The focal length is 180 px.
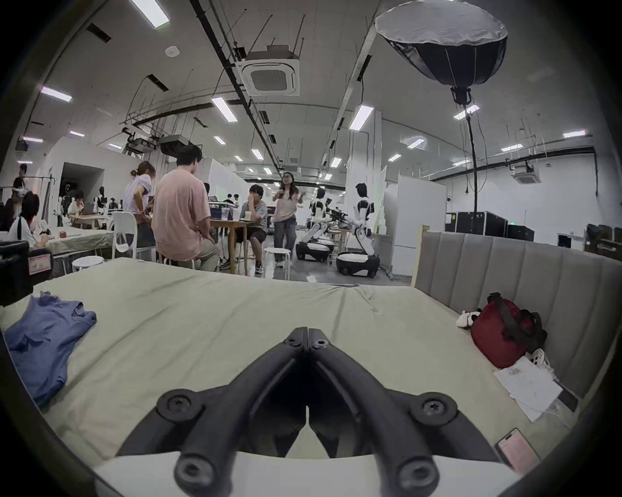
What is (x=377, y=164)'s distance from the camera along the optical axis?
537.9 centimetres

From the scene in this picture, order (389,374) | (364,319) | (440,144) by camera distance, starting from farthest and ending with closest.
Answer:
(440,144) > (364,319) > (389,374)

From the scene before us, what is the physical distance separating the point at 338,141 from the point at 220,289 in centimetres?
746.8

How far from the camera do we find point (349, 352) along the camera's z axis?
0.410 meters

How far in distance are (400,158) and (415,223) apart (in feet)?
19.350

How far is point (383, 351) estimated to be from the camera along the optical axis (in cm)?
41.2

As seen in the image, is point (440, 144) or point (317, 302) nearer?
point (317, 302)

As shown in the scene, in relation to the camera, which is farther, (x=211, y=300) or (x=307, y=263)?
(x=307, y=263)

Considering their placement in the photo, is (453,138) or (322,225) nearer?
(322,225)

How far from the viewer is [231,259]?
6.244 feet

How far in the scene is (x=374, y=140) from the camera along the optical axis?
523.9 centimetres

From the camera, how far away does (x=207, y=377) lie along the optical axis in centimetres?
26.5

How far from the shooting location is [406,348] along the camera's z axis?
41.9 cm

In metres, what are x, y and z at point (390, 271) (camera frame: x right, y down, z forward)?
(1.362, 0.397, 2.962)

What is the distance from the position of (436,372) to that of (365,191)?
2888mm

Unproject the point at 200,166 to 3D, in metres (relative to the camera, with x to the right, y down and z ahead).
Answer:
(-4.147, -3.086, 5.696)

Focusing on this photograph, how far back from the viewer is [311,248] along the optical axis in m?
3.669

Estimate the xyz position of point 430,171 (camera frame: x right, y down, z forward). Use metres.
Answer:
(5.585, -3.592, 6.966)

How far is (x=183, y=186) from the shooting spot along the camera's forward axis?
1099 millimetres

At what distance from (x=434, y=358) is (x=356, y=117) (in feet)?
15.050

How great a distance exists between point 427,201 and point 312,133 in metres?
6.131

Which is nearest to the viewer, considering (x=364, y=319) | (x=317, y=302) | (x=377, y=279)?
(x=364, y=319)

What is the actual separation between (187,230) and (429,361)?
1.543 m
